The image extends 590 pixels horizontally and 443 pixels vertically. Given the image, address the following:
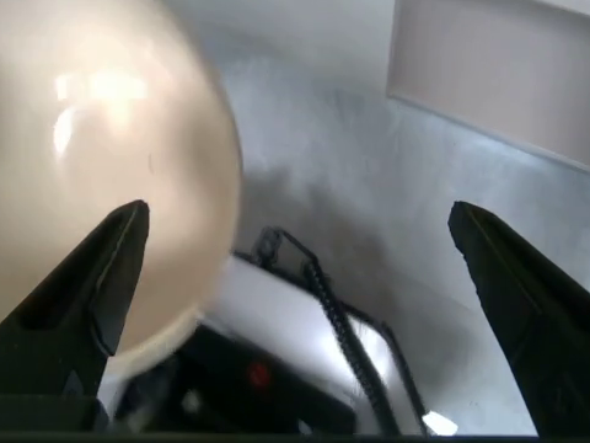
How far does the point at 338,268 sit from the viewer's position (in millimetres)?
715

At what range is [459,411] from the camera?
2.204 feet

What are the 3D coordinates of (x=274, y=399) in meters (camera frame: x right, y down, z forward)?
(-0.025, 0.216, 0.492)

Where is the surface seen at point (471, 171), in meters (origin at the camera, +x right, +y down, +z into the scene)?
(0.288, -0.082, 0.676)

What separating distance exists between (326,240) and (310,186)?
0.330 feet

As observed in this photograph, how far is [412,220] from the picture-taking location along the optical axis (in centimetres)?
69.2

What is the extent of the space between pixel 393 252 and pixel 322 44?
365 millimetres

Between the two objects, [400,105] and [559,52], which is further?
[400,105]

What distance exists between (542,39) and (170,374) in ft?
2.113

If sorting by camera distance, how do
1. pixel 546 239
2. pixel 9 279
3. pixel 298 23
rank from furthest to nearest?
pixel 546 239
pixel 298 23
pixel 9 279

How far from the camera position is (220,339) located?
0.515 metres

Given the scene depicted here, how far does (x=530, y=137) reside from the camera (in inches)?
21.16

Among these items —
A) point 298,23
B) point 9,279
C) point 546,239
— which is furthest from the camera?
point 546,239

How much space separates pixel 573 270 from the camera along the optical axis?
64.1 cm

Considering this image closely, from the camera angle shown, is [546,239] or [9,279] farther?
[546,239]

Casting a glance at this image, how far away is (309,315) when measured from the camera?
1.564ft

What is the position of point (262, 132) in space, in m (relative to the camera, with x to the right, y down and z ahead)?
(-0.060, -0.165, 0.745)

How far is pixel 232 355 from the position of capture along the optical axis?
0.510m

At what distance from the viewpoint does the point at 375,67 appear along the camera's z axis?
0.485 m

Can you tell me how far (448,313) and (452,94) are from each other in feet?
1.134

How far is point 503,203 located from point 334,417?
1.412 ft

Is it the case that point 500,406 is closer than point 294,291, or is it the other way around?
point 294,291

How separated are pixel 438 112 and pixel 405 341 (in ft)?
1.220
